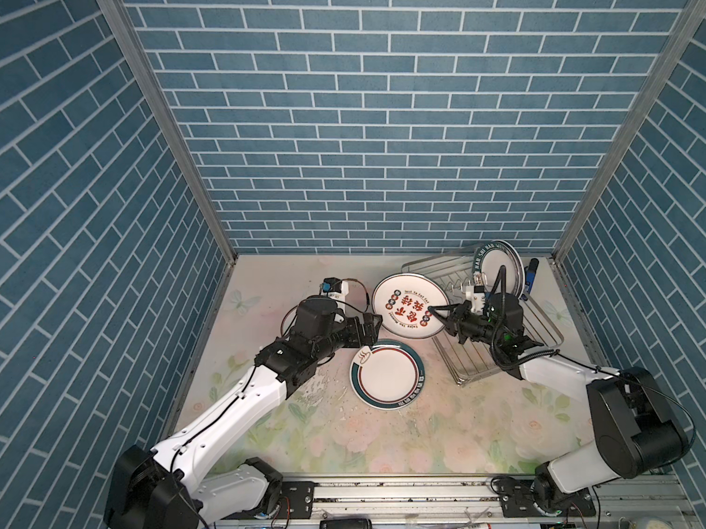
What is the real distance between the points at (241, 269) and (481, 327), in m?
0.858
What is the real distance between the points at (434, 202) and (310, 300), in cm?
64.5
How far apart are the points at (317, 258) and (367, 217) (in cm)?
24.4
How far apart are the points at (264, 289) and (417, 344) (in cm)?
53.4
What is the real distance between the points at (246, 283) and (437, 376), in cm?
70.6
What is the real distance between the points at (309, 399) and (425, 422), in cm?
30.4
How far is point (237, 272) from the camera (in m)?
1.195
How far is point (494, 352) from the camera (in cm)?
70.7
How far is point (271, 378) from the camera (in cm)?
52.8
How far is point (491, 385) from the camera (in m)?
0.920
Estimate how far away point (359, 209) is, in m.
1.122
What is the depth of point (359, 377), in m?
0.922
